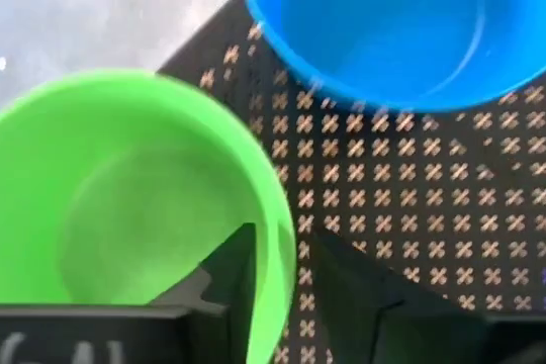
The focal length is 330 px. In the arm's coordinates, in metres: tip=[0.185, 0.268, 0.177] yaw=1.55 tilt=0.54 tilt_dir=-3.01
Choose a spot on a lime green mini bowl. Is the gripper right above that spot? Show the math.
Lime green mini bowl: at (106, 202)
Where the gripper would land: (289, 242)
Error right in the picture ≈ -0.085 m
Error up in the picture ≈ 0.019 m
Picture right, in the arm's axes = (cos(yaw), sin(yaw)) = (cos(1.55), sin(1.55)) = (0.021, 1.000)
Picture up, in the arm's axes = (-sin(yaw), cos(yaw)) = (-1.000, 0.021)
Move = error right · picture right + error up · picture up = -0.085 · (0.021, 1.000) + 0.019 · (-1.000, 0.021) = (-0.021, -0.085) m
Goal = tip + move = (0.185, 0.268) + (-0.021, -0.085) = (0.164, 0.183) m
Length of the move = √((-0.021)² + (-0.085)²) = 0.088 m
Lined up (within 0.02 m)? 0.088 ≥ 0.02, so no
